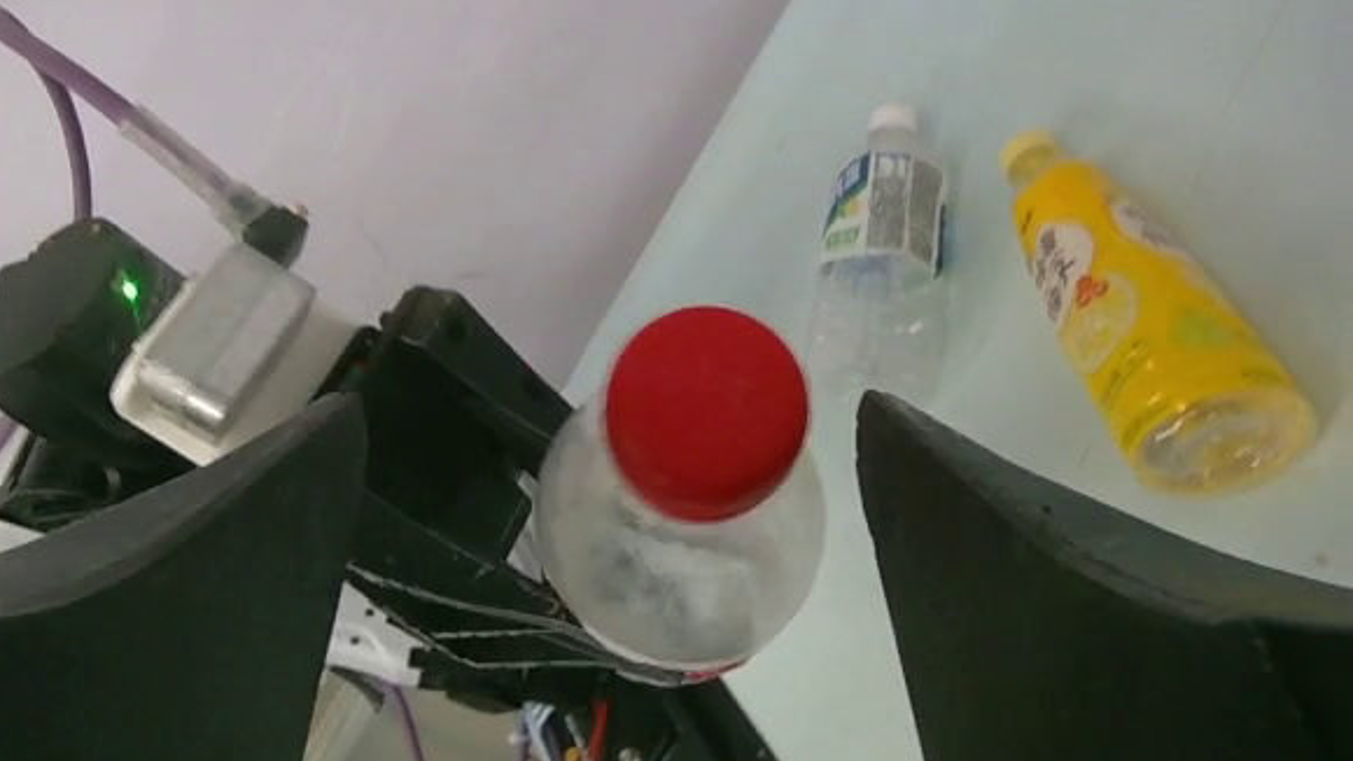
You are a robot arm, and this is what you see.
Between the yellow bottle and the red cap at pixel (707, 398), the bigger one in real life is the yellow bottle.
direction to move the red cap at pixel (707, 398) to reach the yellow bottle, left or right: right
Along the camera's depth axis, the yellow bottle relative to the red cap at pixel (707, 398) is farther.
